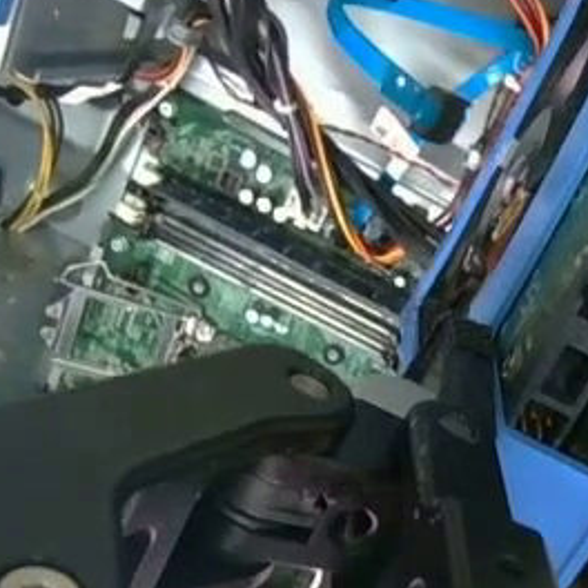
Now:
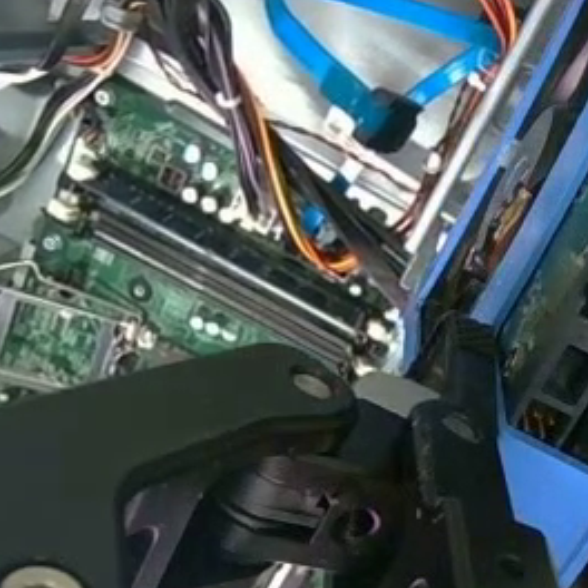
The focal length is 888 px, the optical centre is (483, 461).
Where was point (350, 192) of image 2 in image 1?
[395, 190]
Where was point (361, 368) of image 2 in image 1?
hidden
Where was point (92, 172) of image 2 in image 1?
[157, 177]
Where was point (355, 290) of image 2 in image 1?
[399, 282]
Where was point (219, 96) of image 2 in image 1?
[277, 103]
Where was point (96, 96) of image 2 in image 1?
[161, 108]
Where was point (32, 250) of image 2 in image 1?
[100, 252]
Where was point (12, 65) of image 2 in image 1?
[94, 80]
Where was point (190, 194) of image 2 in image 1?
[246, 196]
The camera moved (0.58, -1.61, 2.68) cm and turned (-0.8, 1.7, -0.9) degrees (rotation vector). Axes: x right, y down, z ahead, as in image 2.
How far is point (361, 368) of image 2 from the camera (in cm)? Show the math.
In image 1: hidden, so can't triangulate
Estimated depth: about 40.7 cm
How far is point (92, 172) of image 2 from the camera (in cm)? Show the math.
In image 1: (157, 177)
Lens distortion: small
With the camera's turn undone = (157, 177) rotated by (0.8, -1.7, 0.9) degrees = (130, 155)
Shift in x = 130 - 92 = 38 px
Pixels from centre = 130 - 483 = -353 px
Depth = (focal length * move right - pixels from centre * move ahead) / shift = (888 * 0.58 - (-353) * 2.68) / 38 = (515.04 - (-946.04)) / 38 = 1461.08 / 38 = 38.4 cm
